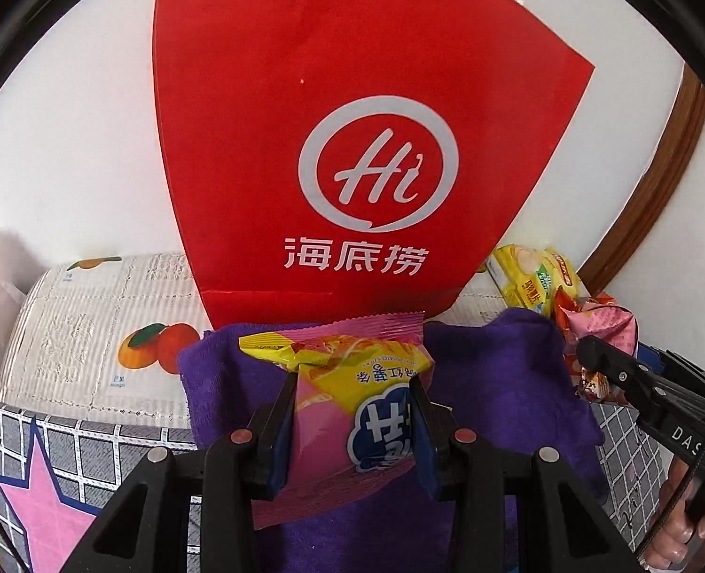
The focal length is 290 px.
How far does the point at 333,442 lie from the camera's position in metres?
0.082

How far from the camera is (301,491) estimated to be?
7.8 cm

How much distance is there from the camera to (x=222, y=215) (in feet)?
0.477

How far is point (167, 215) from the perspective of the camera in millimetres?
245

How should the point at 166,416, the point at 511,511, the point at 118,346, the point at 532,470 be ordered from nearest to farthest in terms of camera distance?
the point at 532,470 < the point at 511,511 < the point at 166,416 < the point at 118,346

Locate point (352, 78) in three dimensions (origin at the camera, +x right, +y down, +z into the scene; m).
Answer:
(0.000, -0.088, 0.098)

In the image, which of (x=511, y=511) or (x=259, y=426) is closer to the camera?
(x=259, y=426)

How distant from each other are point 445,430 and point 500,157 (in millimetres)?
144

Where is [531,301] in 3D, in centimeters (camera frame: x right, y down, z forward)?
(20.8, 1.4, 28.8)

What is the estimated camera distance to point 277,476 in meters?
0.064

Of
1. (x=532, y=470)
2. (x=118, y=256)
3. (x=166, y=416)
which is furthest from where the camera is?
(x=118, y=256)

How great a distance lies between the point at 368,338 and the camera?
116mm

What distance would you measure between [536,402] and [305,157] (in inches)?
11.39

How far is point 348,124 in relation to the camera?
0.379ft

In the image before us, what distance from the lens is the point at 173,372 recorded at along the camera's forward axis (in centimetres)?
19.2

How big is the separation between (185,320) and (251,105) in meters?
0.198

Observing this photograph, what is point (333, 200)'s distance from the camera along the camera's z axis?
0.150 meters

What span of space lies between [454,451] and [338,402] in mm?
40

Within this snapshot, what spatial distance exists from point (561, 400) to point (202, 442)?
31.4 cm

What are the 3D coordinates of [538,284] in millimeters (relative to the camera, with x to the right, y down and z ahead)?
(218, -6, 288)

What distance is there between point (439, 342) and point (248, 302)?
156 millimetres

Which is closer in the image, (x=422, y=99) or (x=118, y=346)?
(x=422, y=99)

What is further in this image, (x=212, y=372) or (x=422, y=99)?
(x=212, y=372)
